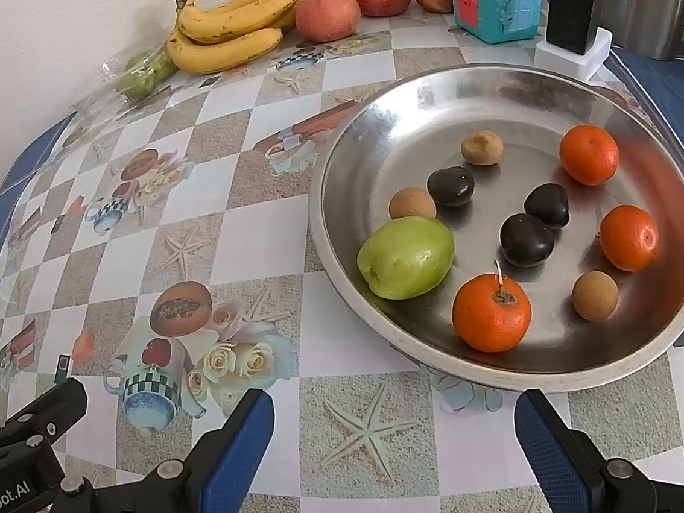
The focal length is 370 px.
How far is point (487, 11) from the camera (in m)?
0.267
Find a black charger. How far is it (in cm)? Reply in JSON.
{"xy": [572, 13], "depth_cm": 20.7}
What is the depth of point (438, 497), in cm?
15.0
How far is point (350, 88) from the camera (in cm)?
28.4
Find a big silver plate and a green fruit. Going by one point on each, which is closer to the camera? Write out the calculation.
Big silver plate: at (408, 133), depth: about 24.0 cm
Green fruit: at (408, 255), depth: about 16.6 cm
Comparison: 16.6 < 24.0
Closer to the camera: green fruit
